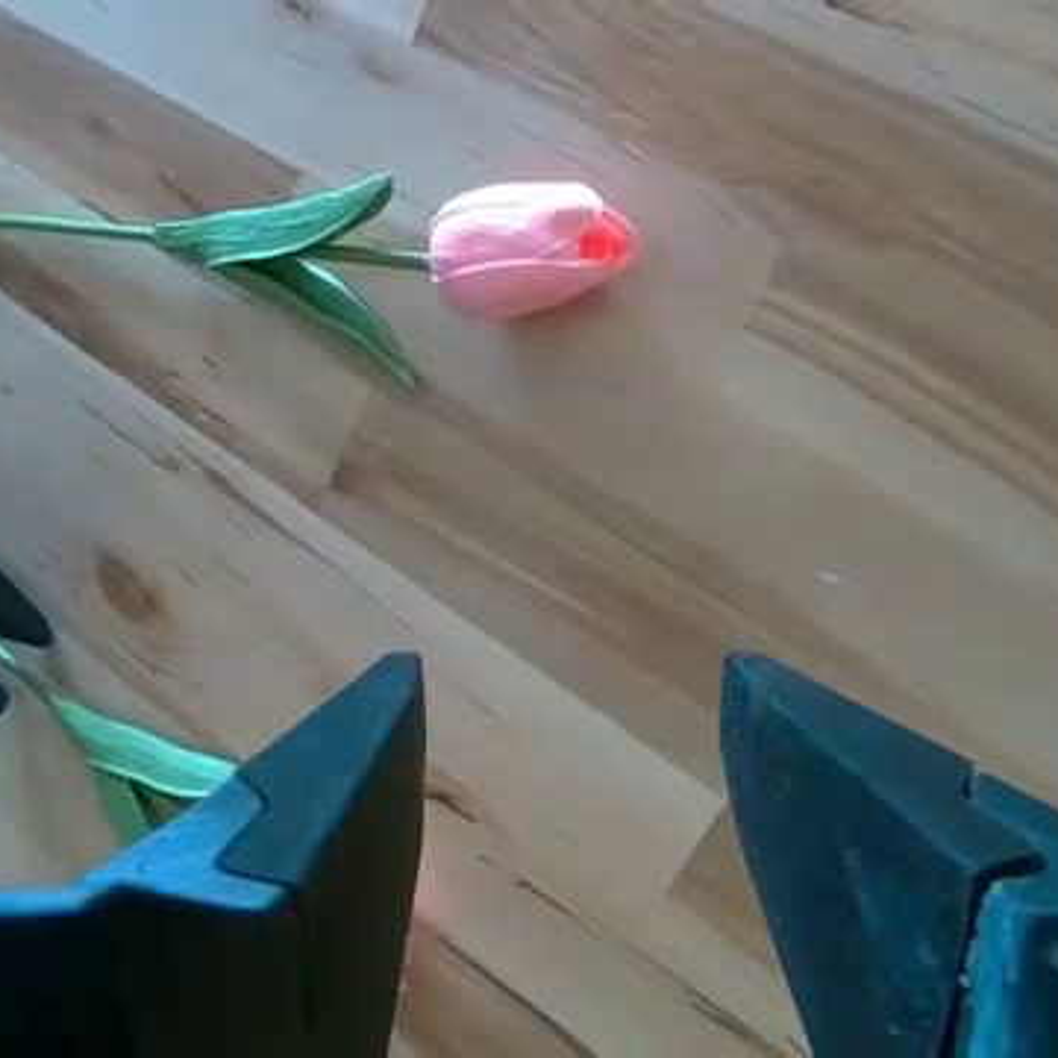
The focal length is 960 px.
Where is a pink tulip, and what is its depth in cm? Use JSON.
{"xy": [530, 245], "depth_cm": 22.1}
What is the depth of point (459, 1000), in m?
0.288
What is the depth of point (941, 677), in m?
0.219
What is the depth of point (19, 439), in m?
0.343
